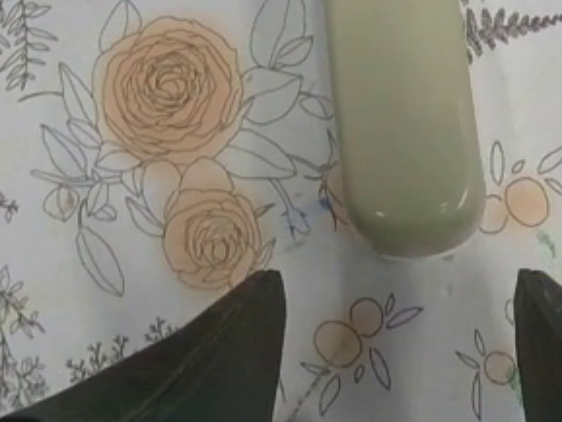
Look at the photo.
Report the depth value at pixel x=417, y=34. 15 centimetres.
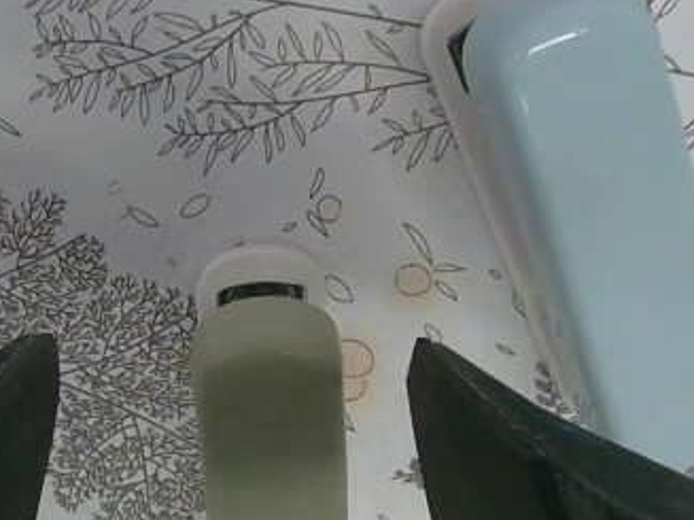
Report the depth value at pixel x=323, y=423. 16 centimetres.
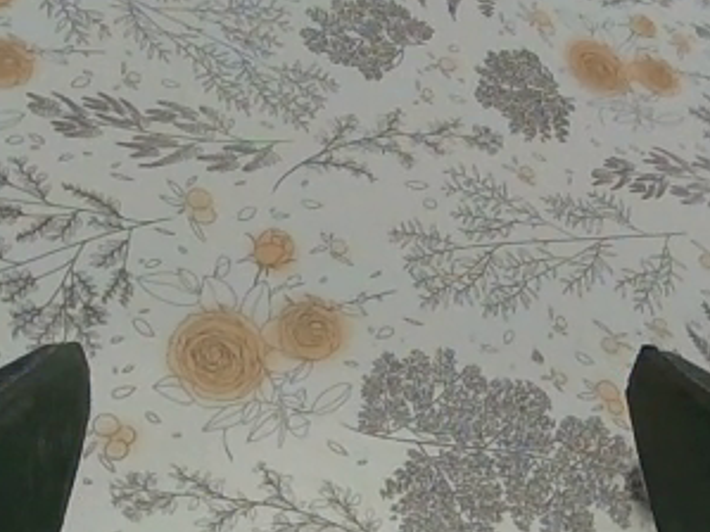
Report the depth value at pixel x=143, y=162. 40 centimetres.
